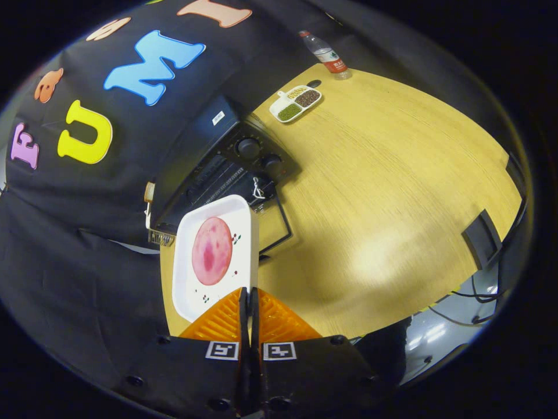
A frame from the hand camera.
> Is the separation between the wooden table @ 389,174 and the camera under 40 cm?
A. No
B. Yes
B
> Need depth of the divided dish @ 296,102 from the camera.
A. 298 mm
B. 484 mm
B
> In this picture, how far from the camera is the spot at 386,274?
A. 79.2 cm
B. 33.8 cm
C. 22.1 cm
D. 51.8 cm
C
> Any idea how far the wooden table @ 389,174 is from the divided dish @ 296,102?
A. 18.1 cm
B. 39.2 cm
B
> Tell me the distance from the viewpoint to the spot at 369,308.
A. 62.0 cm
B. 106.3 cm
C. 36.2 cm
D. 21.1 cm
D
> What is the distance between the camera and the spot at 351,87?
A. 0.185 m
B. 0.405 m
B
